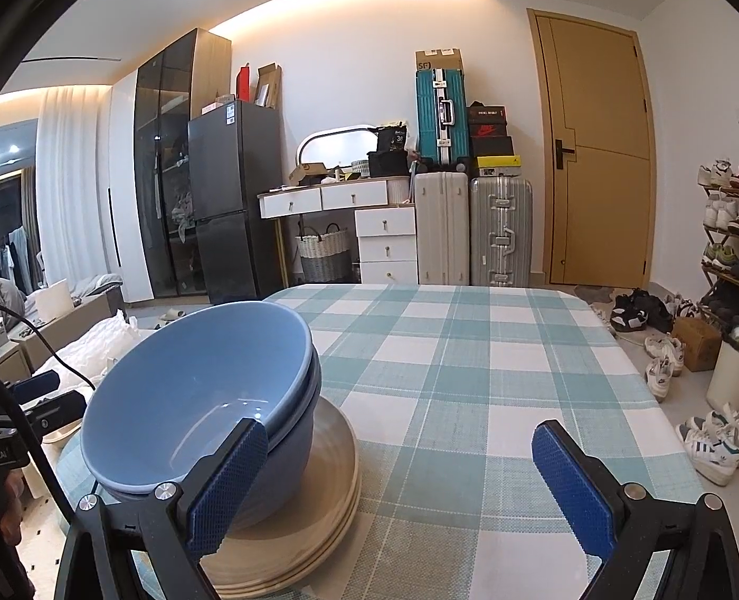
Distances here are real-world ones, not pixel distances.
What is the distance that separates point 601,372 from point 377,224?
5.065 ft

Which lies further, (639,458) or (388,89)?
(388,89)

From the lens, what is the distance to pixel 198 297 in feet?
7.732

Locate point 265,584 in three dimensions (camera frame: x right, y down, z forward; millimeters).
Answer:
(-59, 143, 111)

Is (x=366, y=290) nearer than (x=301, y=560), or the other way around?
(x=301, y=560)

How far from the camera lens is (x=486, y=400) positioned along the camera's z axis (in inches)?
11.45

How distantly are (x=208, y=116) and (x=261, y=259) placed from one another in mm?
1093

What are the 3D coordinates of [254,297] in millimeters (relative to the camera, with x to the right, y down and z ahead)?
(-778, -28, 2082)

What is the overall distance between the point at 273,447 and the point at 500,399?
0.245m

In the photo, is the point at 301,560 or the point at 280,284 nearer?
the point at 301,560

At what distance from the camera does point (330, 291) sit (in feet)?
2.206

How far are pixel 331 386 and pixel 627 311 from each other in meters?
1.632

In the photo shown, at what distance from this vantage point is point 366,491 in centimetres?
20.6

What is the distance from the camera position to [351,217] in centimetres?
206.1

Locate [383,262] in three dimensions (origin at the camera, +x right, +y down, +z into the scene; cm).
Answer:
(7.8, -21.3, 182.5)

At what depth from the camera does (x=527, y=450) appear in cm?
22.0

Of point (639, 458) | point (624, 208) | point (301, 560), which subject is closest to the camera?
point (301, 560)

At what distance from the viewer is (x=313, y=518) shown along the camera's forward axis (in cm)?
16.5

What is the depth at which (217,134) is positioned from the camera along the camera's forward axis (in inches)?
68.71

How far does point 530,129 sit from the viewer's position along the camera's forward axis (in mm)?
1700

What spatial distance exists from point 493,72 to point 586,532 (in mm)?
2363

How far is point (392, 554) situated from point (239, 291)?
85.29 inches

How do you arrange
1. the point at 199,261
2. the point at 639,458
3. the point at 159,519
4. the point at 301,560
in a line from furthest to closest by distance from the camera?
the point at 199,261 → the point at 639,458 → the point at 301,560 → the point at 159,519
